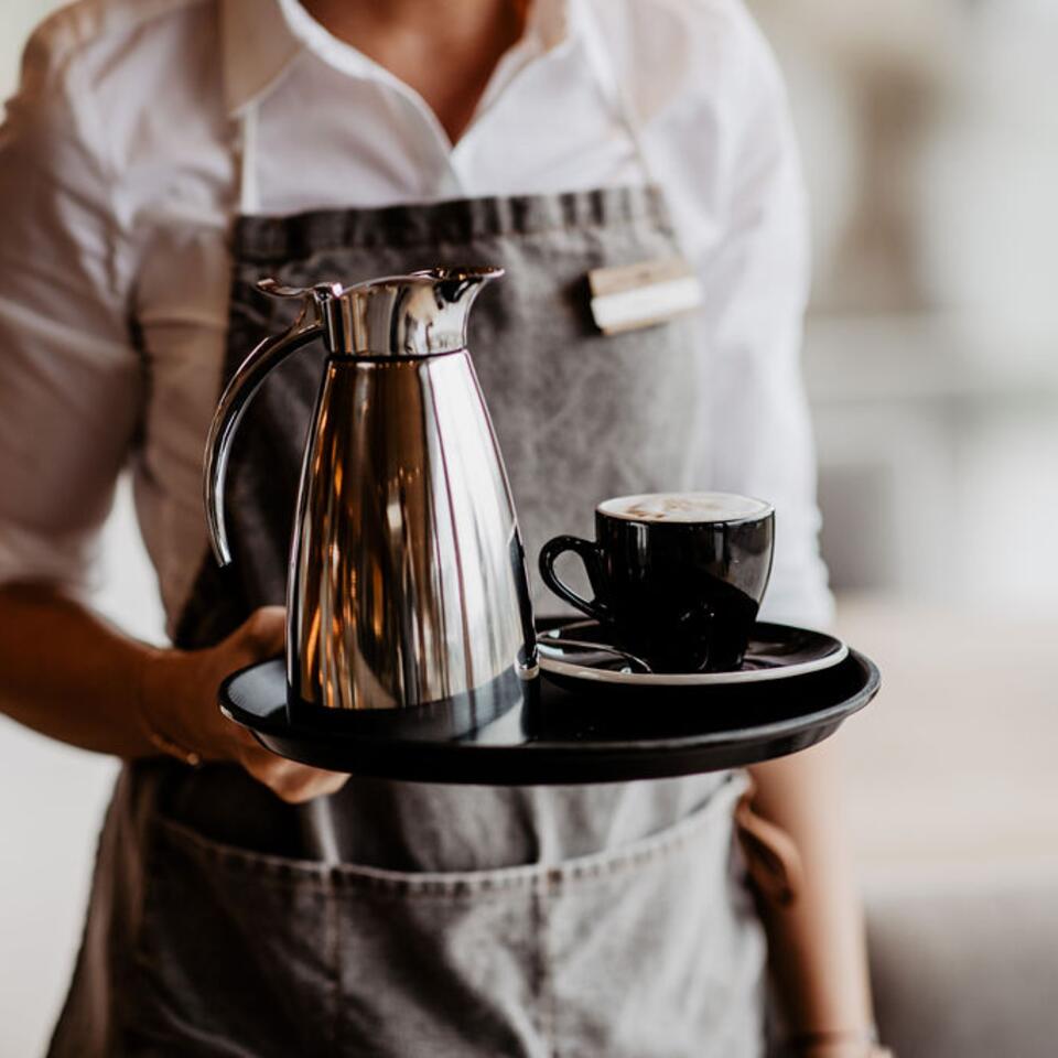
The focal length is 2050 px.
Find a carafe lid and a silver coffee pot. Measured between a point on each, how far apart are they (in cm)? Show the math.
Carafe lid: pixel (395, 311), depth ≈ 97.4 cm
Silver coffee pot: pixel (390, 503), depth ≈ 99.4 cm
Difference in the image plane ≈ 9.1 cm
Depth difference = 99.4 - 97.4 = 2.0 cm
Straight-line distance = sqrt(difference in the image plane^2 + depth difference^2) = sqrt(9.1^2 + 2.0^2) = 9.3 cm
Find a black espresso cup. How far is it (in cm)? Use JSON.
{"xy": [675, 576], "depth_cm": 101.5}
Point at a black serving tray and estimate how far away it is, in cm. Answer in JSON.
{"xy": [567, 727], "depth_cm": 97.7}
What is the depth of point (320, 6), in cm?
130.8
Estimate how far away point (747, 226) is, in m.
1.367
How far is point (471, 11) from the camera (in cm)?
132.1
